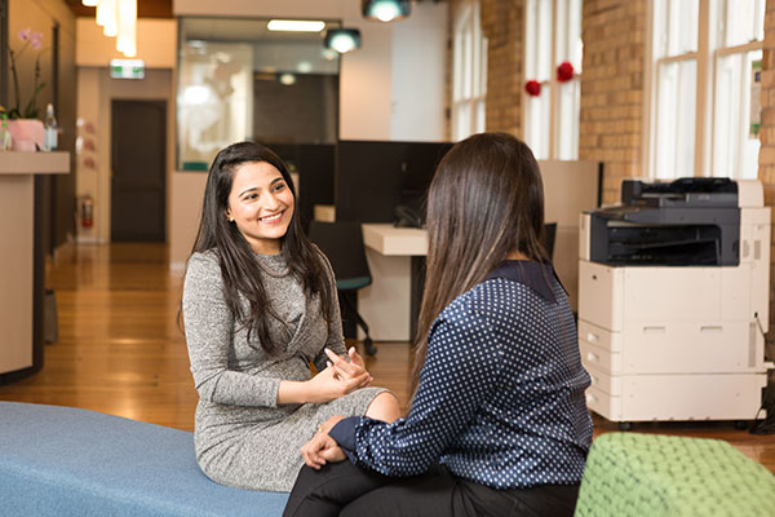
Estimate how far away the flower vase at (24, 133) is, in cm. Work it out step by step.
Edge pixels: (7, 128), (44, 128)
Physical size ~ 20.5 cm
Size in the image = 44 - 7 = 37 px
Focal length ~ 1020 px
Depth = focal length * physical size / size in the image = 1020 * 20.5 / 37 = 565.1 cm
